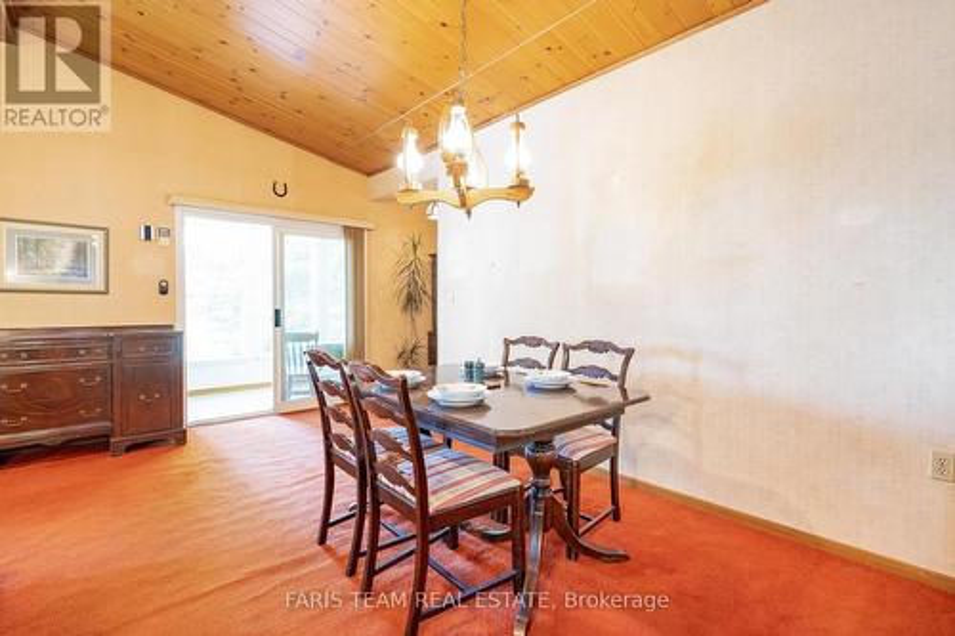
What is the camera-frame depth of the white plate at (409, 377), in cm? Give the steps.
Edges: (389, 374), (424, 374)
Real size parallel to the image plane ≈ 16.6 cm
Apparent size = 424 - 389 = 35 px
Focal length ≈ 470 px
Distance = focal length * real size / apparent size = 470 * 16.6 / 35 = 222.9 cm
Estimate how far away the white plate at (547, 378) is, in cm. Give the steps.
Edges: (523, 380), (572, 380)
Real size parallel to the image plane ≈ 22.3 cm
Apparent size = 572 - 523 = 49 px
Distance = focal length * real size / apparent size = 470 * 22.3 / 49 = 213.9 cm
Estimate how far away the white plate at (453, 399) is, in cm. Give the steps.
Edges: (429, 398), (484, 400)
Real size parallel to the image plane ≈ 20.5 cm
Apparent size = sqrt((484 - 429)^2 + (400 - 398)^2) = 55 px
Distance = focal length * real size / apparent size = 470 * 20.5 / 55 = 175.2 cm
